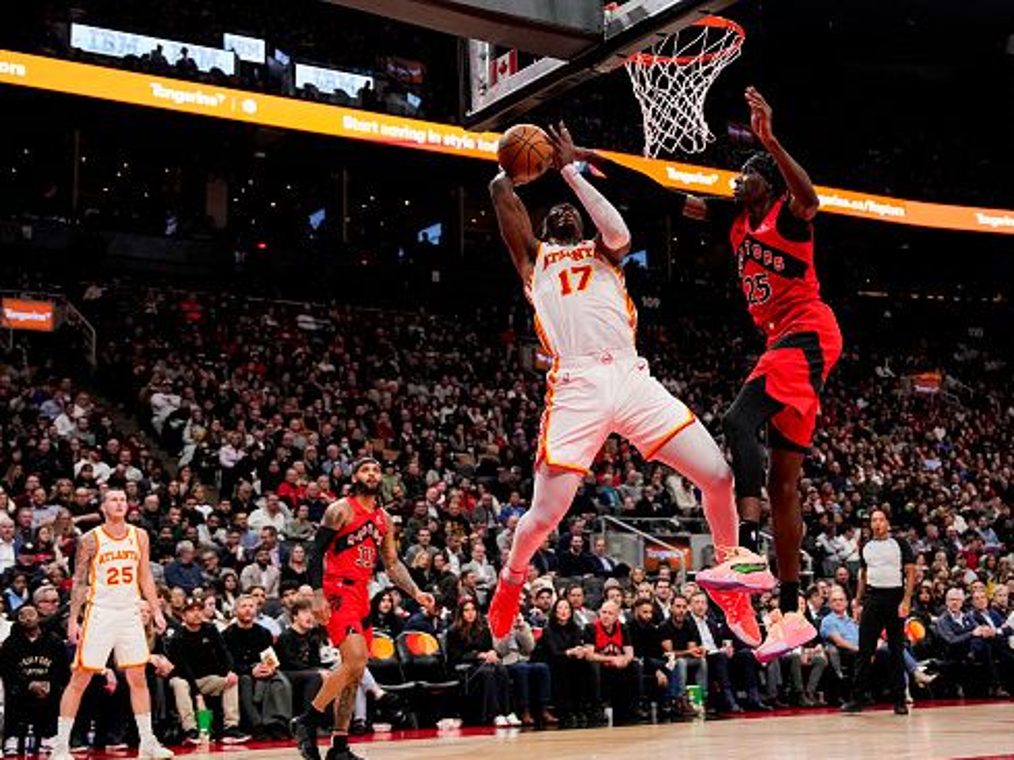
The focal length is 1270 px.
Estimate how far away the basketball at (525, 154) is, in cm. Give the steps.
Opposite edges: (525, 123), (525, 184)
Physical span: about 26.8 cm
Apparent span = 184 - 123 = 61 px
Distance from the camera = focal length * physical span / apparent span = 1270 * 26.8 / 61 = 558.0 cm
